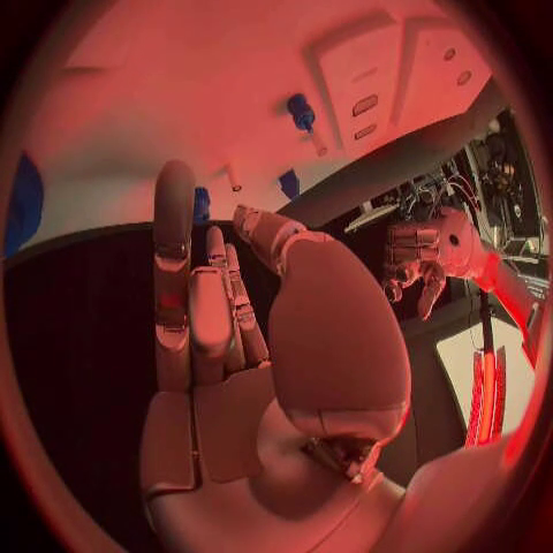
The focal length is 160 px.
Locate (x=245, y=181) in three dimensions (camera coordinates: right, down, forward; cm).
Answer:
(-2.6, -7.5, 14.2)

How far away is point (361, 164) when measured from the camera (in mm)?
192

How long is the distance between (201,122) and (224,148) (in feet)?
0.090

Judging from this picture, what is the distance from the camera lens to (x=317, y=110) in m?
0.084

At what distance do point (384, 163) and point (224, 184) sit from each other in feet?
0.891

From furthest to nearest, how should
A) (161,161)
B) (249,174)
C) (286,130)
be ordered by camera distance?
(249,174) > (286,130) > (161,161)

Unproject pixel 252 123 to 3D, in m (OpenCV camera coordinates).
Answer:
(-0.013, -0.078, 0.081)

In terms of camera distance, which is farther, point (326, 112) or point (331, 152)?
point (331, 152)

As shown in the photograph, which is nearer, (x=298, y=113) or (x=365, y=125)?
(x=298, y=113)

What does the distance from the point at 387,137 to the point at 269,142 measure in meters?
0.156

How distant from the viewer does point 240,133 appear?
0.278 ft

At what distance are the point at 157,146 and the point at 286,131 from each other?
0.293ft

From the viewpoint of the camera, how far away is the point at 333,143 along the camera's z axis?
5.01 inches

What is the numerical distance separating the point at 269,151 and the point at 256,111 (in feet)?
0.136

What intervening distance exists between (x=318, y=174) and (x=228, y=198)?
120 millimetres

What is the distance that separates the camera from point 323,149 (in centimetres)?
10.6

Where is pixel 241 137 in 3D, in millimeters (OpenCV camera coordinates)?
(-21, -75, 89)

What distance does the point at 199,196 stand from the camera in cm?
11.5

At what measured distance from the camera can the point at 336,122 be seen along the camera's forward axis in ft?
0.308

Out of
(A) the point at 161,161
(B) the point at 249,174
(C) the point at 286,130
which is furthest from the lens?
(B) the point at 249,174

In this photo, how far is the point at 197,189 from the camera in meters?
0.114

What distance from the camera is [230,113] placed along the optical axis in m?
0.068

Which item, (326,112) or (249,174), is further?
(249,174)
